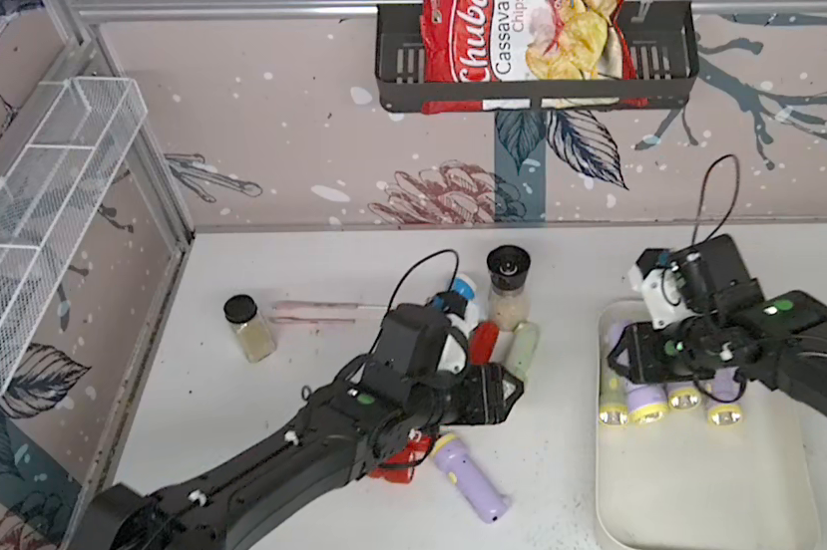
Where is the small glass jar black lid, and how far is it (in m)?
(256, 337), 1.025 m
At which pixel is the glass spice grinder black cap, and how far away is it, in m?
(509, 265), 1.024 m
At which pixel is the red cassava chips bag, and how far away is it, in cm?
(481, 23), 88.6 cm
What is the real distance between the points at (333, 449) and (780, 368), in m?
0.371
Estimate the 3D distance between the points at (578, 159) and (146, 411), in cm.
76.1
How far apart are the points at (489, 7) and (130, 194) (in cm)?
66.4
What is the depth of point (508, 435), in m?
0.979
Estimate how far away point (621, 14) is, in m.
0.900
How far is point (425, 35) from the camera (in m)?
0.902
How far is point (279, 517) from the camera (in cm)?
53.8
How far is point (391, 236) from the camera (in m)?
1.251
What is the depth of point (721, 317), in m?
0.668
